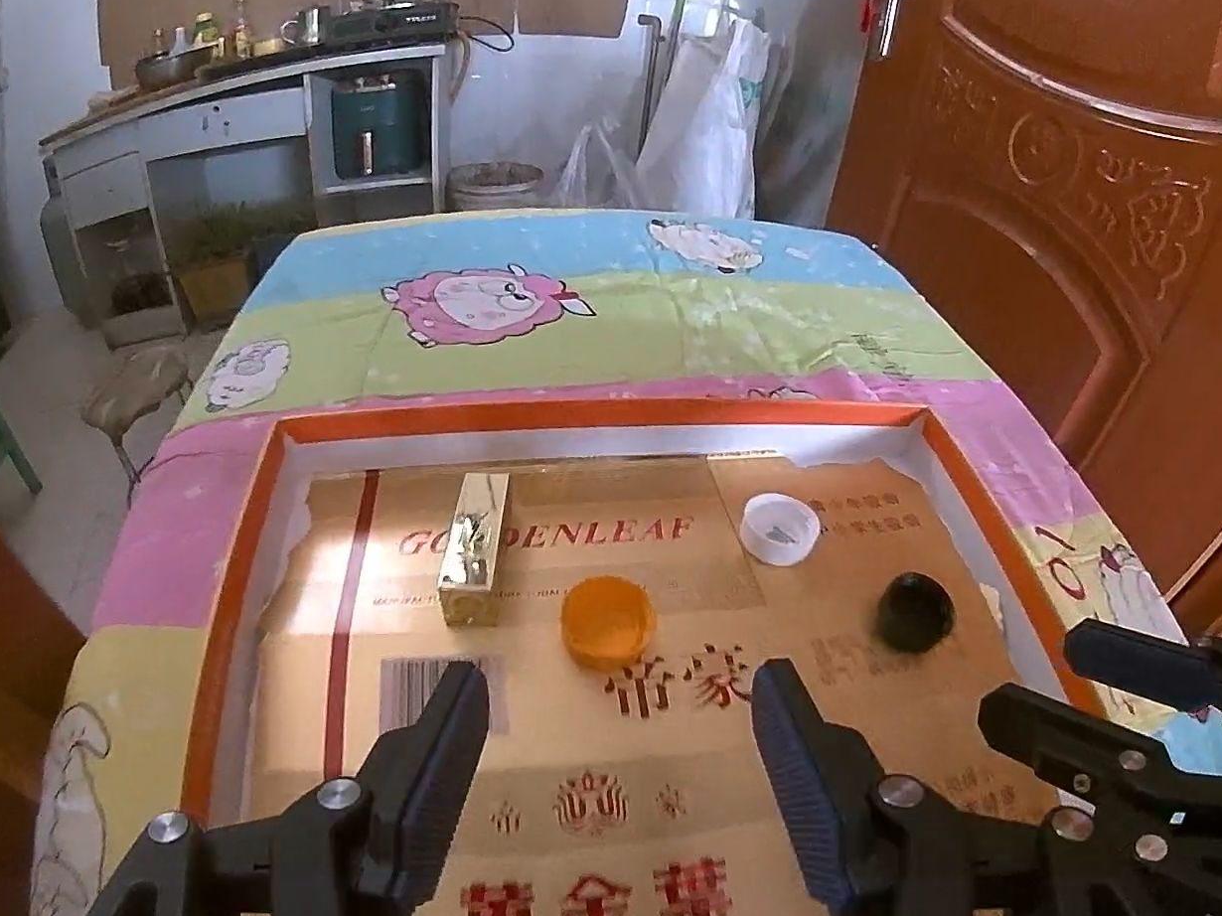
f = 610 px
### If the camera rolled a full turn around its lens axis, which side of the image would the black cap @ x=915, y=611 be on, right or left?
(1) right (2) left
1

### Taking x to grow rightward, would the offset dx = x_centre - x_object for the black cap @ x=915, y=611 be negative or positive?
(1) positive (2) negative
2

